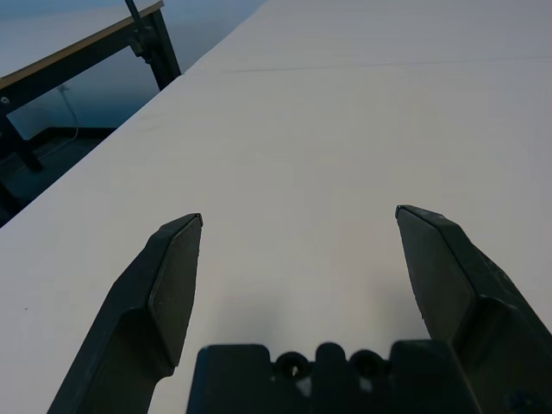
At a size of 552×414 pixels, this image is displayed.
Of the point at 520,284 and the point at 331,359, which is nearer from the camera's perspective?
the point at 331,359

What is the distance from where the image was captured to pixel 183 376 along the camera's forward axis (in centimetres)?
16.0

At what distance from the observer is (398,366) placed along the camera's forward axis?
0.198 ft

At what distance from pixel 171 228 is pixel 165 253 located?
1.4 cm

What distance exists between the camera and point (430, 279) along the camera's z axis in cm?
9.7

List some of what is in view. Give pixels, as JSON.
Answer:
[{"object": "dark-framed side table", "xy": [87, 52]}]

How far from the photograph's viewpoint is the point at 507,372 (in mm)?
71

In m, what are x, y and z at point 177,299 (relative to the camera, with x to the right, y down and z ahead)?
(-0.028, 0.025, 0.094)

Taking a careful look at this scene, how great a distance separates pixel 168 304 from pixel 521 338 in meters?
0.080

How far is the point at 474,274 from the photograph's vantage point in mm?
79

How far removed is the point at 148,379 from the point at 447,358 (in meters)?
0.067

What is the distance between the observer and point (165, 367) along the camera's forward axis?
0.088 metres

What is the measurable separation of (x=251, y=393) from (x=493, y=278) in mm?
60

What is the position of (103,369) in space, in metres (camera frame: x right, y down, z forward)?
(-0.034, 0.031, 0.065)

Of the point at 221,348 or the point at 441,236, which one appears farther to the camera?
the point at 441,236

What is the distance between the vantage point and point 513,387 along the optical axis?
69mm

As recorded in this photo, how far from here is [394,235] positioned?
0.202m
